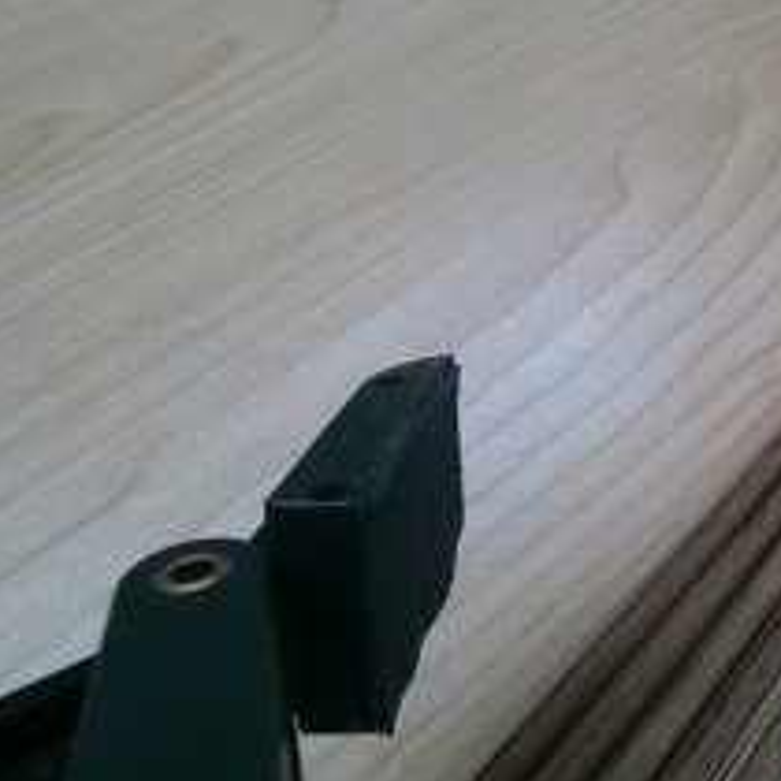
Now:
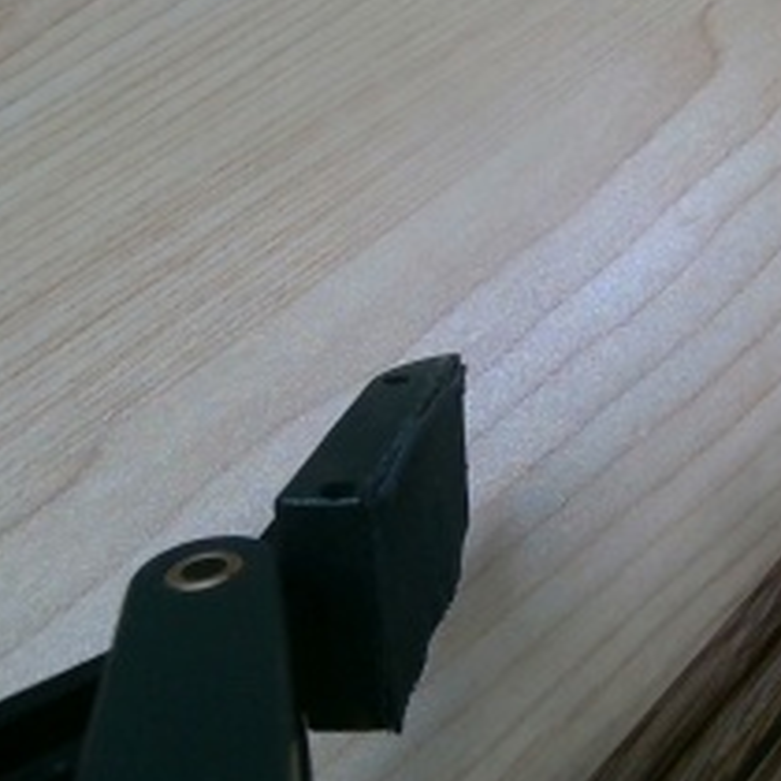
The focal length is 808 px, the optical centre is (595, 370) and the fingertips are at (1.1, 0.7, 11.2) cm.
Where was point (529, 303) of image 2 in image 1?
[482, 371]
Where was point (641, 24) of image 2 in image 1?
[568, 164]
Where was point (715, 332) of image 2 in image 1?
[622, 397]
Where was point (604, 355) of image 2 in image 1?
[539, 411]
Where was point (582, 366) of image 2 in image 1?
[522, 419]
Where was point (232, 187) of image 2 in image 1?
[245, 275]
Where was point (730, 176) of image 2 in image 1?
[635, 282]
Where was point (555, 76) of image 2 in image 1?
[503, 200]
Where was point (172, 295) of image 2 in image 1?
[198, 357]
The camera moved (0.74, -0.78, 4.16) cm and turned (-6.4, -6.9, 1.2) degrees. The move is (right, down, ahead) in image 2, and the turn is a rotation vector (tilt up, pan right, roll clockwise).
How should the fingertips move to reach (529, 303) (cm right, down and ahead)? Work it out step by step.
Same point in image 1: (482, 371)
Lens distortion: small
With the camera's turn undone = (482, 371) rotated by (6.4, 6.9, -1.2) degrees = (579, 282)
Shift in x = 579 - 529 = 50 px
Pixels from centre = 579 - 595 = -16 px
Depth = (focal length * move right - pixels from centre * move ahead) / shift = (808 * 0.74 - (-16) * 4.16) / 50 = (597.92 - (-66.56)) / 50 = 664.48 / 50 = 13.3 cm
Right of the camera = (x - centre x) * depth / focal length = (529 - 595) * 13.3 / 808 = -1.1 cm
Down from the camera = (y - centre y) * depth / focal length = (303 - 370) * 13.3 / 808 = -1.1 cm
Offset = (right, down, depth) - fingertips = (-1.1, -1.1, 13.3) - (1.1, 0.7, 11.2) = (-2.2, -1.8, 2.1) cm
Between the fingers? no
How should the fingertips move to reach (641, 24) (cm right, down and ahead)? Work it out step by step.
Same point in image 1: (568, 164)
Lens distortion: small
With the camera's turn undone = (568, 164) rotated by (6.4, 6.9, -1.2) degrees = (661, 63)
Shift in y = 63 - 24 = 39 px
Pixels from centre = 63 - 370 = -307 px
Depth = (focal length * move down - pixels from centre * move ahead) / shift = (808 * (-0.78) - (-307) * 4.16) / 39 = (-630.24 - (-1277.12)) / 39 = 646.88 / 39 = 16.6 cm
Right of the camera = (x - centre x) * depth / focal length = (641 - 595) * 16.6 / 808 = 0.9 cm
Down from the camera = (y - centre y) * depth / focal length = (24 - 370) * 16.6 / 808 = -7.1 cm
Offset = (right, down, depth) - fingertips = (0.9, -7.1, 16.6) - (1.1, 0.7, 11.2) = (-0.2, -7.8, 5.4) cm
Between the fingers? no
